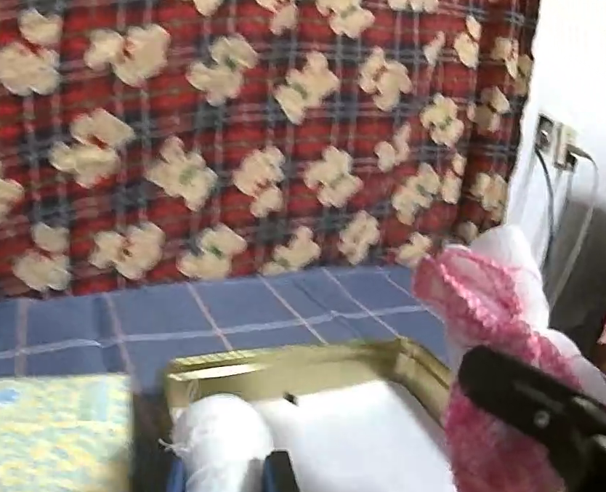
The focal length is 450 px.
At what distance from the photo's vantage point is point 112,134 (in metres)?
0.37

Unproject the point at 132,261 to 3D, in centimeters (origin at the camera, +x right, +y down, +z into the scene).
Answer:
(-17.5, 1.2, 43.8)

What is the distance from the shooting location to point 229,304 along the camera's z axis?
0.44 metres

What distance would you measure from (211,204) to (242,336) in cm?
15.2

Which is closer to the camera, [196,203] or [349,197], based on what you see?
[196,203]

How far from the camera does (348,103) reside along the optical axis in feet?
1.65

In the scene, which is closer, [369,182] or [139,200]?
[139,200]

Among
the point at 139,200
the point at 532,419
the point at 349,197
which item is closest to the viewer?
the point at 532,419

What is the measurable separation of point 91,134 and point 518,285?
0.36m

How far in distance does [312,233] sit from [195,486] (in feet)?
1.50

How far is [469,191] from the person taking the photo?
0.65 meters

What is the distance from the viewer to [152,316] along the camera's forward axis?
389 millimetres

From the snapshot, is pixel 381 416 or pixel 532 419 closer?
pixel 532 419

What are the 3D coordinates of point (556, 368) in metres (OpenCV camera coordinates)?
(0.080, 0.032, 0.118)

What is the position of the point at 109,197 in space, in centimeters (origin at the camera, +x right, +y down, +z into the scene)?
(-18.0, -5.3, 39.5)

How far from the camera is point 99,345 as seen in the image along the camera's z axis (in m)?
0.33

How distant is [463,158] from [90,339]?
55.9 cm

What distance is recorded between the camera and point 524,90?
23.65 inches

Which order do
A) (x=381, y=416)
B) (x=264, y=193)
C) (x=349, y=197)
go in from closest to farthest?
(x=381, y=416)
(x=264, y=193)
(x=349, y=197)

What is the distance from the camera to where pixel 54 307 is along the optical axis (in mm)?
373

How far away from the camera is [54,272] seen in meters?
0.39

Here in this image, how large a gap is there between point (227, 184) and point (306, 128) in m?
0.11

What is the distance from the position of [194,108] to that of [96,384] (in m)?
0.29
